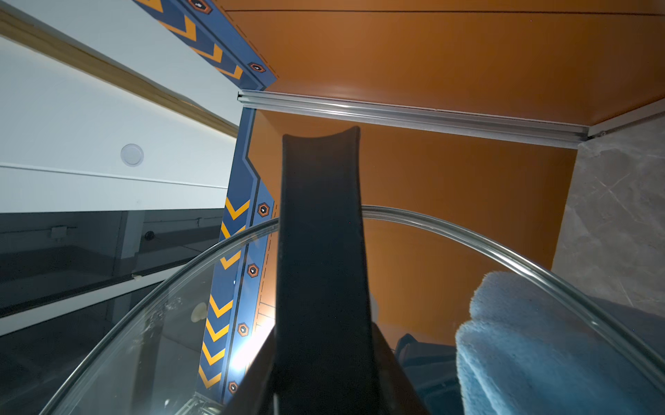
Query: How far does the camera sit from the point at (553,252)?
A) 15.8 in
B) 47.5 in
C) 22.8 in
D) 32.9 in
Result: C
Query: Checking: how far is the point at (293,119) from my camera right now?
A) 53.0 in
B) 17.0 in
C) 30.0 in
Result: C
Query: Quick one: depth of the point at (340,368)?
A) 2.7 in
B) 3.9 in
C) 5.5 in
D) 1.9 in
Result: A
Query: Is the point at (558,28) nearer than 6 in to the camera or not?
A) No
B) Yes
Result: A
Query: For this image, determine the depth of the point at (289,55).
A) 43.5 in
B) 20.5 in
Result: B
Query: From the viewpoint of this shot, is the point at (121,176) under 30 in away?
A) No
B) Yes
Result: A
